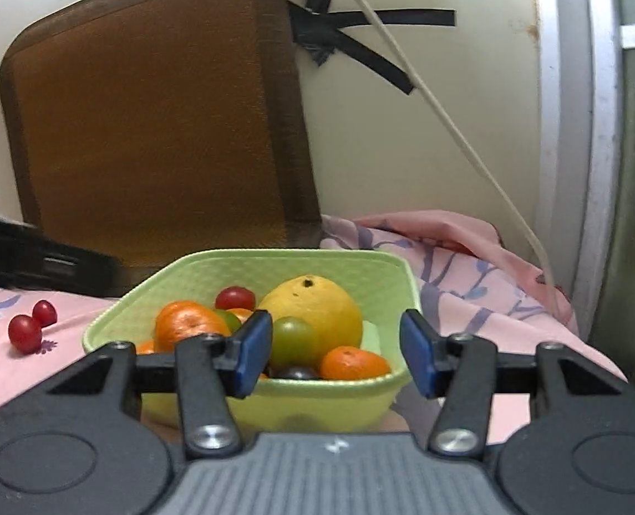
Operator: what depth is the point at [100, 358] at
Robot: 0.082 m.
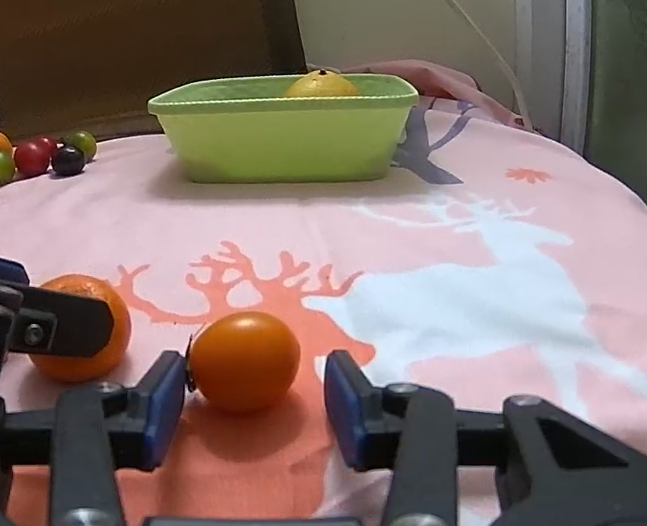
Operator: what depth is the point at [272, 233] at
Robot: 0.272 m.
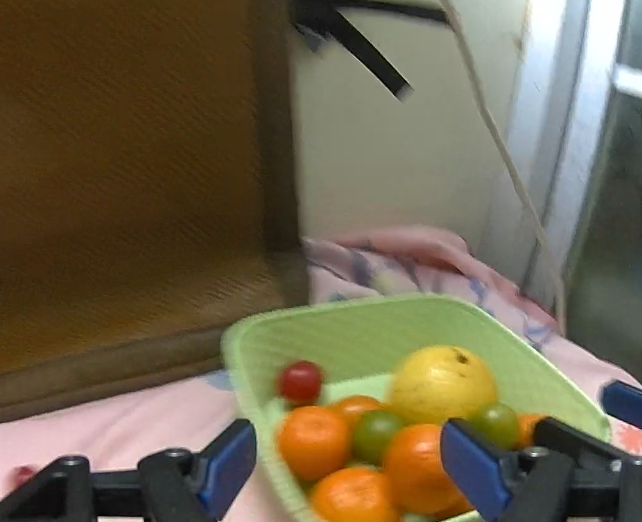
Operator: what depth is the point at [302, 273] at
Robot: 0.390 m.
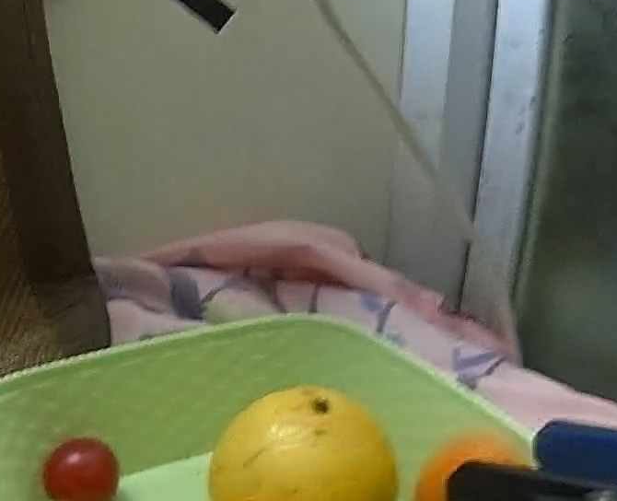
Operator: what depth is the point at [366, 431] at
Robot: 0.213 m.
